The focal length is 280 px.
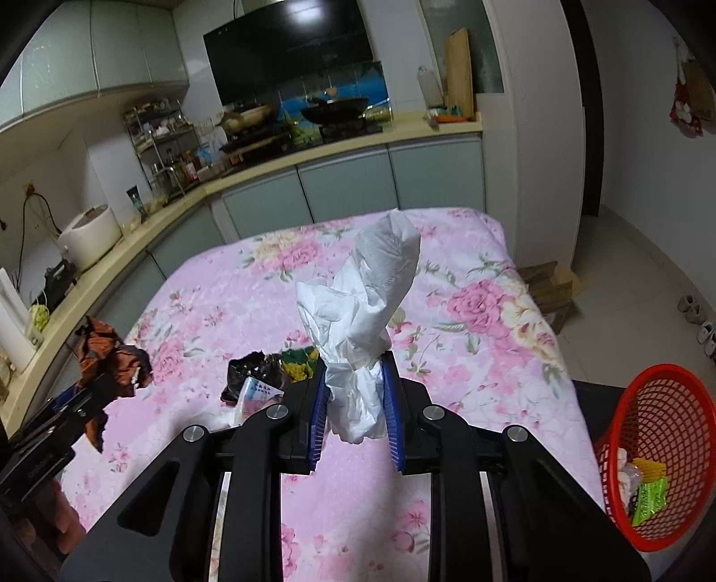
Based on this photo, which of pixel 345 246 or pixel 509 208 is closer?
pixel 345 246

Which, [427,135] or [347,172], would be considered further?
[347,172]

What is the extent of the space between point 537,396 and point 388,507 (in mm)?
143

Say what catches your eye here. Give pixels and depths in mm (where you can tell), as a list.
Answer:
- green-yellow scrap (300, 363): 238 mm
- brown bag (112, 358)
- black bag (251, 372)
- red mesh basket (645, 394)
- printed packet (257, 394): 184 mm
- cloth (470, 358): 222 mm

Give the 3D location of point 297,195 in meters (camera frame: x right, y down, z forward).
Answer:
(-0.236, -0.402, 1.062)

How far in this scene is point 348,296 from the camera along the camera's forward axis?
10.5 cm

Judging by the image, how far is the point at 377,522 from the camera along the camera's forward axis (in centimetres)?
14.0

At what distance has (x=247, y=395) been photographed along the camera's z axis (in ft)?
0.602

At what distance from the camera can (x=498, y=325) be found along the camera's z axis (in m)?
0.246

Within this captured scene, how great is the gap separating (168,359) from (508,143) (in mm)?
1037

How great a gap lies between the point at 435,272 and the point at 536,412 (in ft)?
0.689

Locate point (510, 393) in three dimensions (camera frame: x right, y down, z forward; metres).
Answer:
(0.126, 0.081, 0.188)

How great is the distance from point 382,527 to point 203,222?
1208 mm

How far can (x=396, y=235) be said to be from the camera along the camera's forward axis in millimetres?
90

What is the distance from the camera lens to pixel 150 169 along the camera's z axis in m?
1.047

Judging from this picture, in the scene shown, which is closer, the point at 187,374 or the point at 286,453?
the point at 286,453

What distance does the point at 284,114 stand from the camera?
1293mm

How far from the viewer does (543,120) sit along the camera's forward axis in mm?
583
